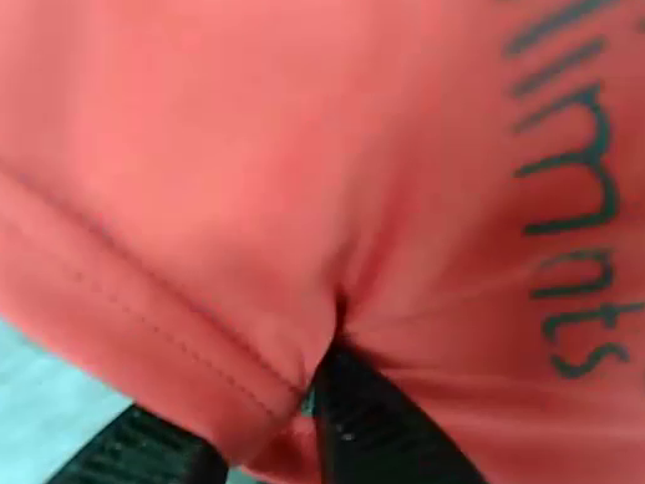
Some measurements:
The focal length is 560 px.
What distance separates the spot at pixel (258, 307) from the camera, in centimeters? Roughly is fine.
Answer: 11 centimeters.
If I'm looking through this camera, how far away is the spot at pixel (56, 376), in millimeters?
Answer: 124 millimeters.
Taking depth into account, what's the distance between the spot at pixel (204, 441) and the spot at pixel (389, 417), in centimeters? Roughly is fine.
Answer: 3 centimeters.
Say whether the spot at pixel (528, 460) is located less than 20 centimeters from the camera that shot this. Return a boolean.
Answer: True
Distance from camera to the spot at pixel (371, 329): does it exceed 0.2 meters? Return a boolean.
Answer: False
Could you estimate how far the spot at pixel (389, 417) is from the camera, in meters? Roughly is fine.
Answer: 0.10 meters.
